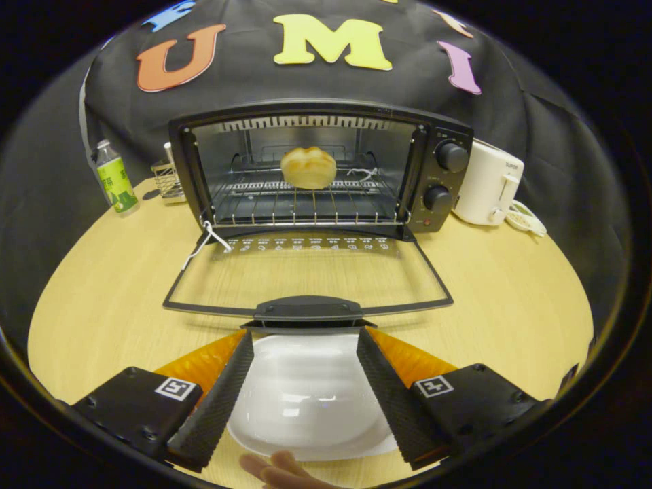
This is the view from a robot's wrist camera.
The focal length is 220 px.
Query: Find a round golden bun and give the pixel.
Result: (308, 167)
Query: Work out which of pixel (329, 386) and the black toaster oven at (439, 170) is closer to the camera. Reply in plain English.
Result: Measured from the camera, the closer of pixel (329, 386) and the black toaster oven at (439, 170) is pixel (329, 386).
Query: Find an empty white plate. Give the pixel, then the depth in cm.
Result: (306, 401), 12.9 cm
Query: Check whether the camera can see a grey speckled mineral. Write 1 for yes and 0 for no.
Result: 0
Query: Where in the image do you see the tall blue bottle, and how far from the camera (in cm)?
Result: There isn't a tall blue bottle in this view.
